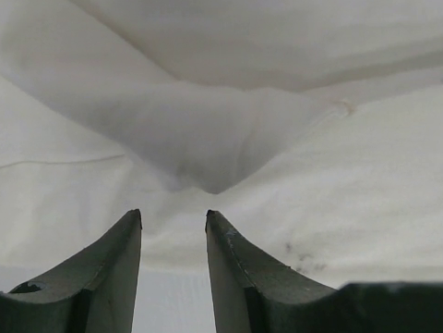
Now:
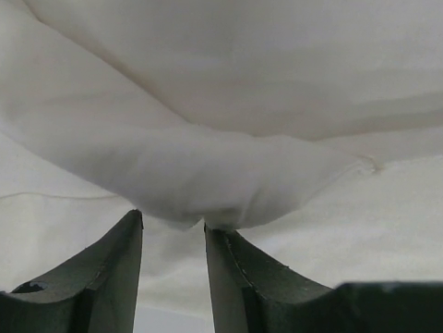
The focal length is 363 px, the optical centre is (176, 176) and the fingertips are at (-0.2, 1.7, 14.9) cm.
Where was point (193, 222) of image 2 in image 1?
[188, 178]
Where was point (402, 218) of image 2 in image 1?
[374, 161]
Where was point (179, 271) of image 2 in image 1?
[173, 229]
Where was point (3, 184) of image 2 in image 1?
[1, 153]
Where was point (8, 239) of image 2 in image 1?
[5, 211]
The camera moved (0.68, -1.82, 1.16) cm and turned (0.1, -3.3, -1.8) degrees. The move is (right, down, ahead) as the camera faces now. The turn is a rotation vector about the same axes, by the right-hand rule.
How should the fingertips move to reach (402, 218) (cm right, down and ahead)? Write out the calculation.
In image 1: (374, 161)
Lens distortion: small
Without the rotation = (374, 161) rotated by (-0.1, 3.3, 1.8) degrees = (402, 168)
Parallax in y = 168 - 218 = -50 px
Pixels from centre = 168 - 176 = -8 px
Depth = (focal length · move down - pixels from centre · move ahead) / parallax = (363 · (-1.82) - (-8) · 1.16) / (-50) = (-660.66 - (-9.28)) / (-50) = -651.38 / (-50) = 13.0 cm
Right of the camera = (x - centre x) · depth / focal length = (402 - 176) · 13.0 / 363 = 8.1 cm
Down from the camera = (y - centre y) · depth / focal length = (218 - 176) · 13.0 / 363 = 1.5 cm
Offset = (right, down, depth) - fingertips = (8.1, 1.5, 13.0) - (-0.2, 1.7, 14.9) = (8.3, -0.2, -1.9) cm
Would closing now pinch that exact spot? no
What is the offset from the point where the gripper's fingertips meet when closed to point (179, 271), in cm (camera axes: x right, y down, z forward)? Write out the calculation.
In image 1: (173, 229)
Lens distortion: small
Without the rotation = (173, 229) rotated by (-0.1, 3.3, 1.8) degrees = (192, 230)
Parallax in y = 230 - 271 = -41 px
Pixels from centre = 230 - 176 = 54 px
Depth = (focal length · move down - pixels from centre · move ahead) / parallax = (363 · (-1.82) - 54 · 1.16) / (-41) = (-660.66 - 62.64) / (-41) = -723.3 / (-41) = 17.6 cm
Right of the camera = (x - centre x) · depth / focal length = (179 - 176) · 17.6 / 363 = 0.1 cm
Down from the camera = (y - centre y) · depth / focal length = (271 - 176) · 17.6 / 363 = 4.6 cm
Offset = (right, down, depth) - fingertips = (0.1, 4.6, 17.6) - (-0.2, 1.7, 14.9) = (0.3, 2.9, 2.7) cm
Would closing now pinch that exact spot? no
